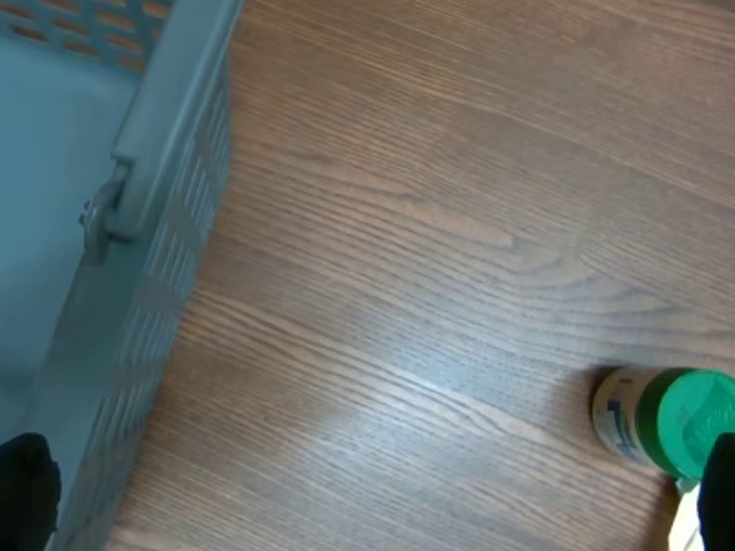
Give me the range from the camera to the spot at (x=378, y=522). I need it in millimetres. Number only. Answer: 407
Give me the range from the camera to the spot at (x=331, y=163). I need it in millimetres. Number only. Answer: 440
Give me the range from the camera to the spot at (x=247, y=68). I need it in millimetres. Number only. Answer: 444
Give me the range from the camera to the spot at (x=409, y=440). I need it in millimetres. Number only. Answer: 417
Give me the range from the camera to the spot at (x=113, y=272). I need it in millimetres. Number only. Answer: 149
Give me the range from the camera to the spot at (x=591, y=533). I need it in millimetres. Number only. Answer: 421
